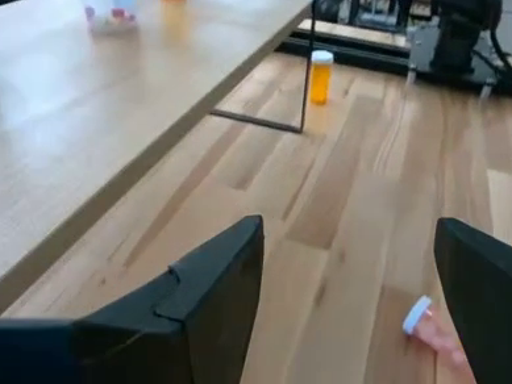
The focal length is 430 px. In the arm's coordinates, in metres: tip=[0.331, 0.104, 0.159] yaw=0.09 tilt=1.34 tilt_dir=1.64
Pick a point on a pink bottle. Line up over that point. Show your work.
Pink bottle: at (423, 325)
Going straight down, the gripper lands: below the picture
Offset right in the picture ~ 0.069 m
Offset up in the picture ~ 0.091 m
Picture right, in the arm's axes = (cos(yaw), sin(yaw)) = (cos(0.09), sin(0.09)) = (0.996, 0.090)
Picture up, in the arm's axes = (-sin(yaw), cos(yaw)) = (-0.090, 0.996)
Move = offset right * picture right + offset up * picture up = 0.069 * (0.996, 0.090) + 0.091 * (-0.090, 0.996) = (0.061, 0.097) m
Goal = tip + move = (0.331, 0.104) + (0.061, 0.097) = (0.392, 0.201) m
Distance to move = sqrt(0.061**2 + 0.097**2) = 0.115 m
Lined up before moving (within 0.02 m)? 0.115 >= 0.02, so no
